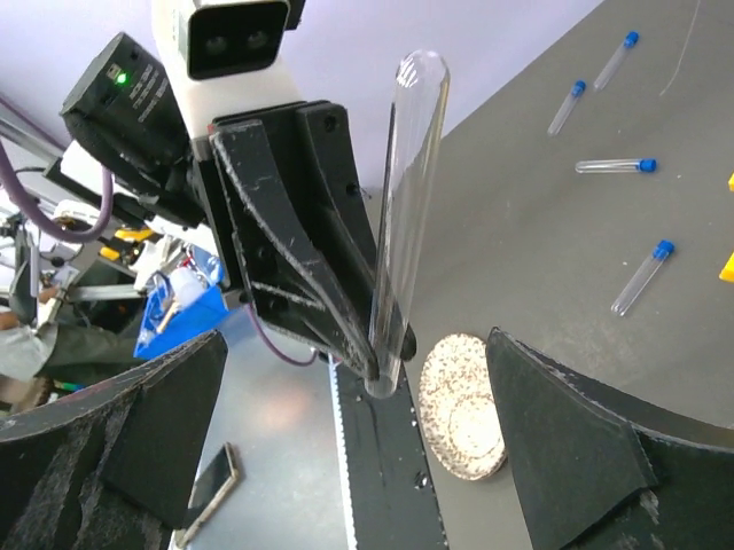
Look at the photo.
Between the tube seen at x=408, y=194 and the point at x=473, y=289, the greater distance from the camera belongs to the point at x=473, y=289.
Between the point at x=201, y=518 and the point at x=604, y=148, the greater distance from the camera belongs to the point at x=201, y=518.
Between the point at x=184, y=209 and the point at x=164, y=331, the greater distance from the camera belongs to the point at x=164, y=331.
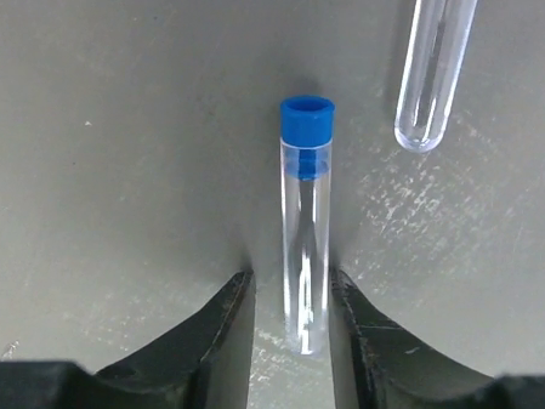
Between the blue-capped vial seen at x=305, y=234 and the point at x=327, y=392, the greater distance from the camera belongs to the point at x=327, y=392.
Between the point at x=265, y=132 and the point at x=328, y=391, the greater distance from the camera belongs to the point at x=328, y=391.
